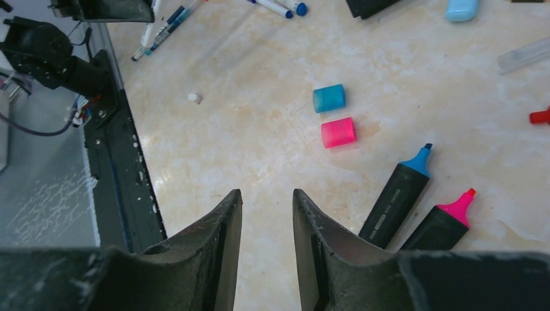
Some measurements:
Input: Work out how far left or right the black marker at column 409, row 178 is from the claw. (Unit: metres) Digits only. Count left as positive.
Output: -0.114
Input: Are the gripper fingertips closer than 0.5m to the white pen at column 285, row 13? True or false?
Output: true
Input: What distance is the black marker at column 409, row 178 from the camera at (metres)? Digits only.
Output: 0.229
